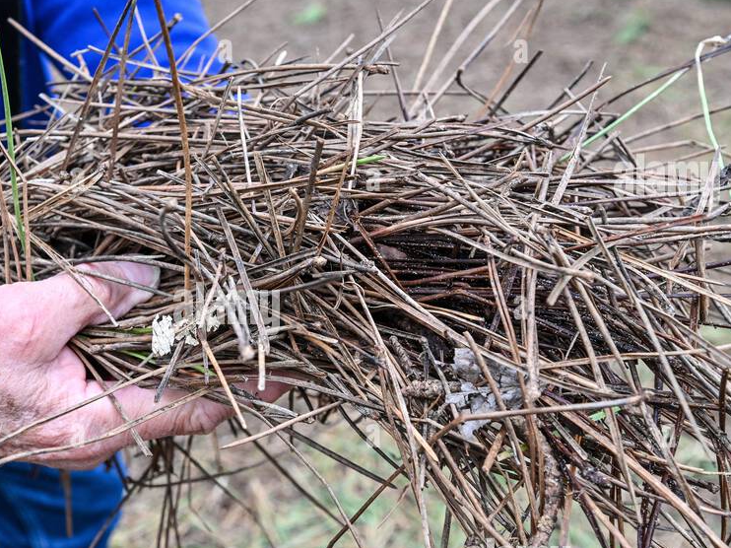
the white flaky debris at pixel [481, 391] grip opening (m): 0.03
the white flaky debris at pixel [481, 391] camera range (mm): 508
